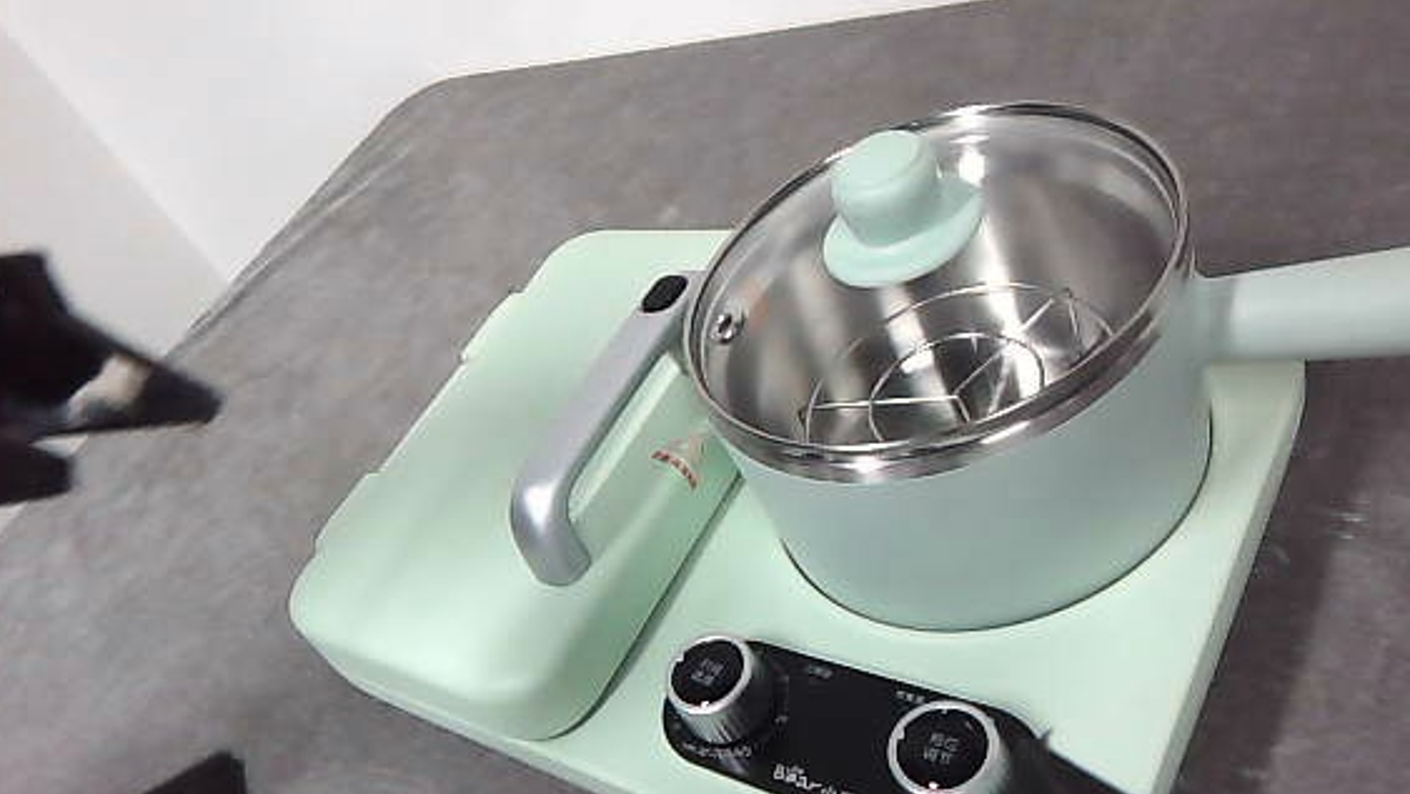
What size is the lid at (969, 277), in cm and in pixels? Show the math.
Real size ~ 15.4 cm
Edge pixels: (697, 387), (1181, 193)
Size in pixels = sqrt((1181 - 697)**2 + (387 - 193)**2) = 521 px
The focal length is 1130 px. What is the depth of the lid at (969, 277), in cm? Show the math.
Distance from the camera = focal length * real size / size in pixels = 1130 * 15.4 / 521 = 33.4 cm
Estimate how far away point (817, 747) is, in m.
0.369
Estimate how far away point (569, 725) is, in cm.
41.9
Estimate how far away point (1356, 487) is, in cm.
40.7
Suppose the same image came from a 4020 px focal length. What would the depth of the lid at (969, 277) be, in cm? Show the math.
Distance from the camera = focal length * real size / size in pixels = 4020 * 15.4 / 521 = 118.8 cm
